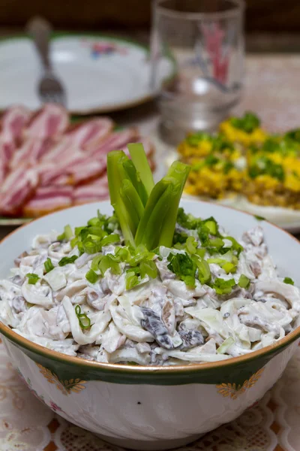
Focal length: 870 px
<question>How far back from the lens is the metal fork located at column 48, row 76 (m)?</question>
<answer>0.929 metres</answer>
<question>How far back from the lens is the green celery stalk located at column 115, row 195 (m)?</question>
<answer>0.556 metres</answer>
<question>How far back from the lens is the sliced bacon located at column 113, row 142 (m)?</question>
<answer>0.818 metres</answer>
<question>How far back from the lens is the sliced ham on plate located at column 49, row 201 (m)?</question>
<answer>0.727 metres</answer>
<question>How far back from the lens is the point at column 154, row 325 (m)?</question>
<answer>0.503 metres</answer>
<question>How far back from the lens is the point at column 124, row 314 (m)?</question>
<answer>0.511 metres</answer>
